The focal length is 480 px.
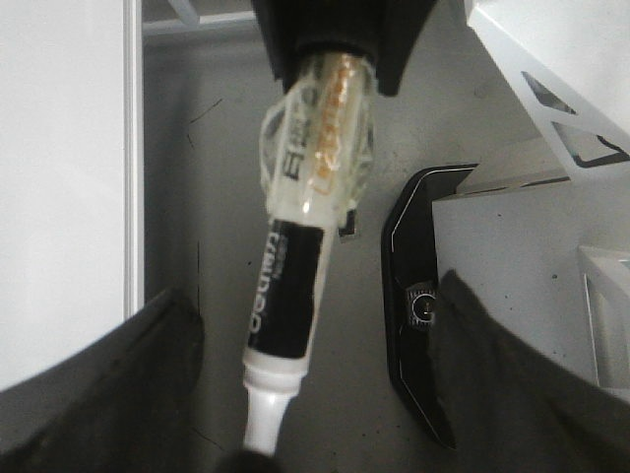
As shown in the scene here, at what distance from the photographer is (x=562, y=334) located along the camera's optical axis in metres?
0.527

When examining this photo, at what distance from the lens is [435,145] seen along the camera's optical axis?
1.082 meters

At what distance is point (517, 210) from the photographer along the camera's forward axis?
603mm

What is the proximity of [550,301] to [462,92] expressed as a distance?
66.6cm

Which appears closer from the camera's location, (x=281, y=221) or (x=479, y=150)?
(x=281, y=221)

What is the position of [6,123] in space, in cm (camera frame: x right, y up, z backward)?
(-21.5, 6.3, -33.8)

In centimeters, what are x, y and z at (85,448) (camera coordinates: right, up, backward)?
(-3.3, -3.4, -7.1)

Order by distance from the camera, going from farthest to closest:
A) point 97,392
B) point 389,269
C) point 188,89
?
point 188,89 → point 389,269 → point 97,392

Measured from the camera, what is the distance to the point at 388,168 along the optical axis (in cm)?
108.8

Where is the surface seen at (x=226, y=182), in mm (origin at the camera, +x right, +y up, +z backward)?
(-205, 73, -1111)

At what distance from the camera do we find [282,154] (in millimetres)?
112

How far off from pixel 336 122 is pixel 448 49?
111.0 cm

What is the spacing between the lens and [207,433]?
3.435ft

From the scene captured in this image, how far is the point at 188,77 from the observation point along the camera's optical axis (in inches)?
45.64

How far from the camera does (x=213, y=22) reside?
106.5 cm

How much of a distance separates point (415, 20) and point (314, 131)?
3.1 centimetres

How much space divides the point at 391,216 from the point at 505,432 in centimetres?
96.4

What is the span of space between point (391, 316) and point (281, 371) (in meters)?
0.923

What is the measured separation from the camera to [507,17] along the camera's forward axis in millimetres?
358

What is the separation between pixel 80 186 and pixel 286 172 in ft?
1.058

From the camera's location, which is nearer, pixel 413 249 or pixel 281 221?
pixel 281 221

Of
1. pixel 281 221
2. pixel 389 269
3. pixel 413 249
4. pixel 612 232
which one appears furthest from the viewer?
pixel 389 269

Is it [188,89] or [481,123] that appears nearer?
[481,123]
